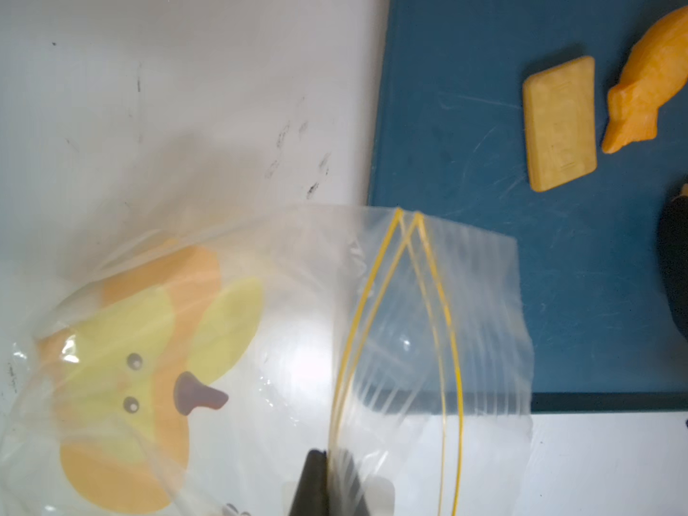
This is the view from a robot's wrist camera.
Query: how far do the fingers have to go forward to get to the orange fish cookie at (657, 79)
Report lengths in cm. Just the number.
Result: 12.7
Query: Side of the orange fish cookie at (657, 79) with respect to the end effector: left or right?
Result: right
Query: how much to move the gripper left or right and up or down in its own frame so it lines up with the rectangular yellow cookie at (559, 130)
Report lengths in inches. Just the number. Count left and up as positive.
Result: -4.8, 3.2
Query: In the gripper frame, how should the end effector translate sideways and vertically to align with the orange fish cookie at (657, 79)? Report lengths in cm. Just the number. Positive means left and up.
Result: -16.7, 10.2
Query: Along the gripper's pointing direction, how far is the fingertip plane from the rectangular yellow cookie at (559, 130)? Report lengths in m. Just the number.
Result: 0.125
